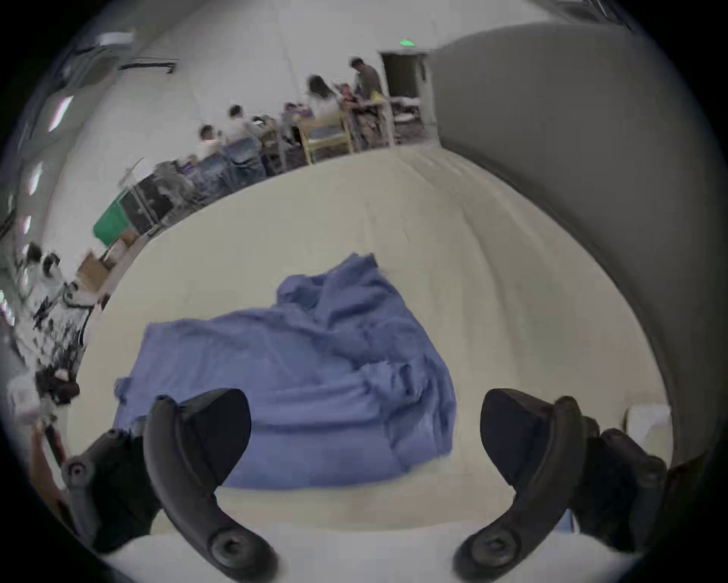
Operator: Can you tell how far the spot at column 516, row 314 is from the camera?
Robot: 0.267 m
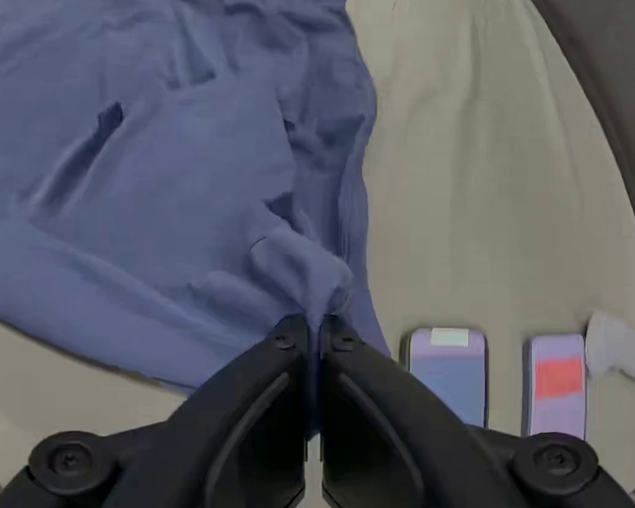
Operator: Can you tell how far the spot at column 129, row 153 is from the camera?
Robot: 0.204 m
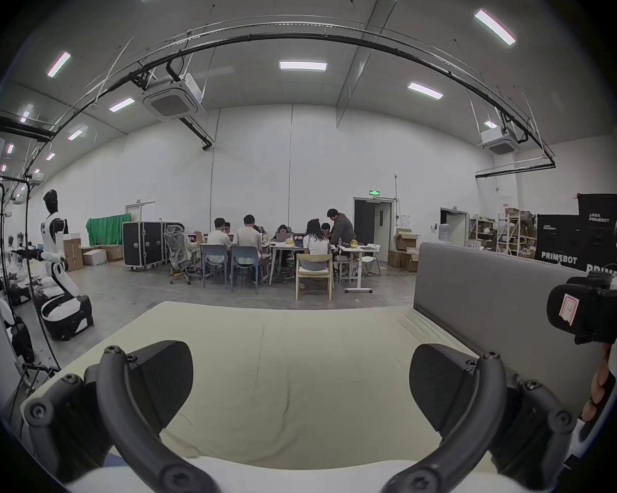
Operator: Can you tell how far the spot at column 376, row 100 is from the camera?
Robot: 5.045 m
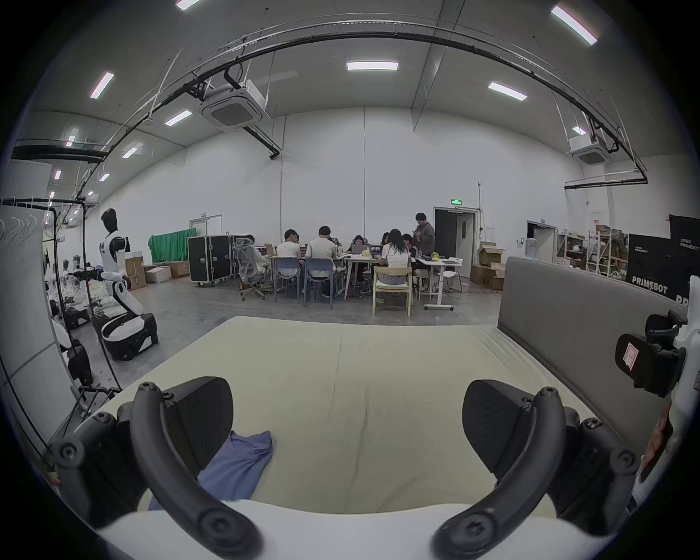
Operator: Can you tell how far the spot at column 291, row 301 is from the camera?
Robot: 3.617 m
